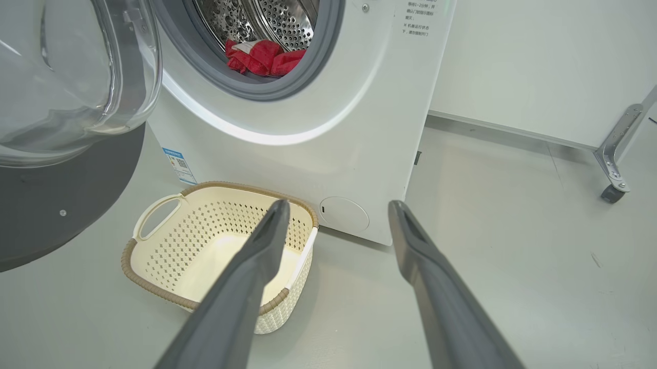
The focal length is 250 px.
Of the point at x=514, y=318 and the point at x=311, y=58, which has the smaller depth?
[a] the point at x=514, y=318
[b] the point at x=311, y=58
b
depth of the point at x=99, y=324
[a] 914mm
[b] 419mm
b
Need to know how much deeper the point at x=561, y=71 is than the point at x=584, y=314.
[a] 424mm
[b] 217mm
b
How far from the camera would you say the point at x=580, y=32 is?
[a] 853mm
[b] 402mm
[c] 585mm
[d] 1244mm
c
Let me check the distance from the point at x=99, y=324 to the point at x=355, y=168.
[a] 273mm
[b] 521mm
b
